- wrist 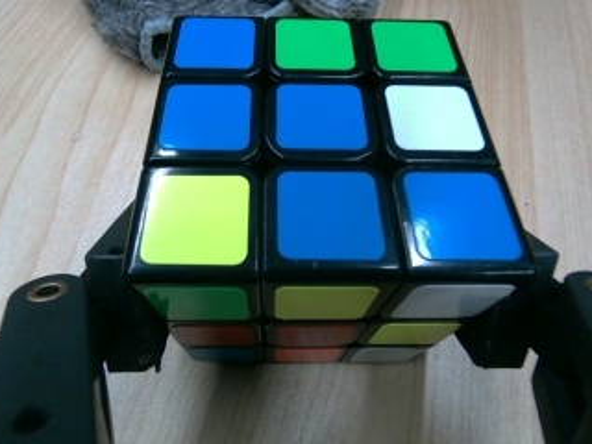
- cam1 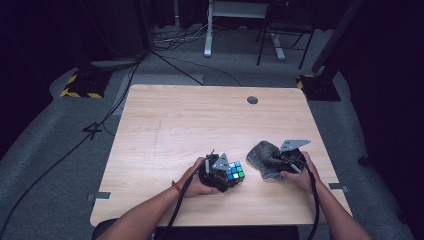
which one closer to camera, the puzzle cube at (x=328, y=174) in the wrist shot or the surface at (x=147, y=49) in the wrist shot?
puzzle cube at (x=328, y=174) in the wrist shot
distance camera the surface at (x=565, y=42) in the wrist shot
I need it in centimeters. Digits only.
17.1
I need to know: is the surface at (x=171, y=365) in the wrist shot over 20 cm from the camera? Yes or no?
No.
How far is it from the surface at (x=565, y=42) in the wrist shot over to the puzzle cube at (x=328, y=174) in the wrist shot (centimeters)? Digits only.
16.7
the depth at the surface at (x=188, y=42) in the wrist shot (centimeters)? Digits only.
7.4
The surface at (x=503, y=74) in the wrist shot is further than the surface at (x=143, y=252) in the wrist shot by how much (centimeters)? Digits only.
10.5
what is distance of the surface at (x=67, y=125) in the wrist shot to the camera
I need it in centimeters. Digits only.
13.8
